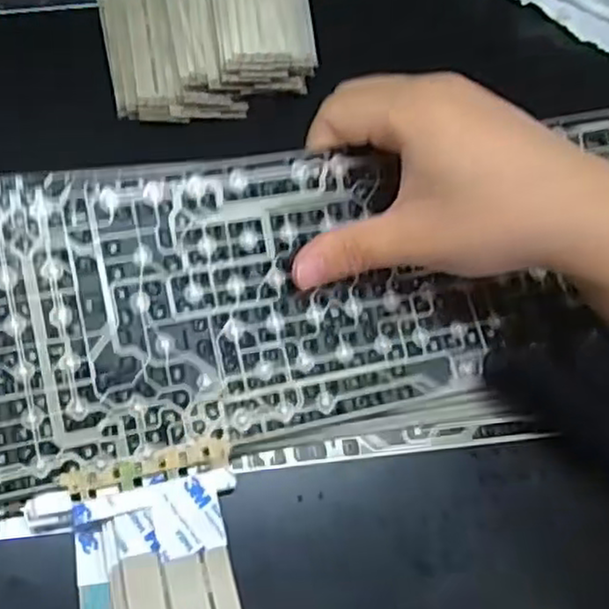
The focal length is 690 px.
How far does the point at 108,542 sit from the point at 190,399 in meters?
0.07

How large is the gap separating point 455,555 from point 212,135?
235 millimetres

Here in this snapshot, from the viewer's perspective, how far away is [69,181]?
27.4 centimetres

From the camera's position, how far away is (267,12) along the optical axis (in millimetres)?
364

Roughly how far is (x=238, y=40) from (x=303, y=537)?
0.24 metres

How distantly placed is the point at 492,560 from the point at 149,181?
0.21 meters

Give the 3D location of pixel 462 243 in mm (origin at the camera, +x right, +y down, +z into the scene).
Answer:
(61, -24, 293)

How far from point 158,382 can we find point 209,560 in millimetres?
75

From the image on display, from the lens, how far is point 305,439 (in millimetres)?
299

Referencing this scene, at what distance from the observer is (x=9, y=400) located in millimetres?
258

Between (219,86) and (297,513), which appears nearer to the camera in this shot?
(297,513)

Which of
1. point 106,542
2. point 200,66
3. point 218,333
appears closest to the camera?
point 106,542

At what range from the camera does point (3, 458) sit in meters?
0.26

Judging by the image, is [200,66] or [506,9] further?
[506,9]

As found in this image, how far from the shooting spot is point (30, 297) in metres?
0.27

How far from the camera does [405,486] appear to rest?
305mm

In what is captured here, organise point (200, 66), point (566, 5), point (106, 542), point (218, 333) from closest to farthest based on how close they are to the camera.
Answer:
point (106, 542) < point (218, 333) < point (200, 66) < point (566, 5)

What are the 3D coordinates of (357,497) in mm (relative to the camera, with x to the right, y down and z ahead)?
(20, 83, 299)

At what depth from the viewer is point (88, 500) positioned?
0.26m

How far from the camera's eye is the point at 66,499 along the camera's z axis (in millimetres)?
261

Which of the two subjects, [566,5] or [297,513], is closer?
[297,513]

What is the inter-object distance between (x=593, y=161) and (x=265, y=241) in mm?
132

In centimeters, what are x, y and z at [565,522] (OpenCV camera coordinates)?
(10.9, 9.5, 31.7)
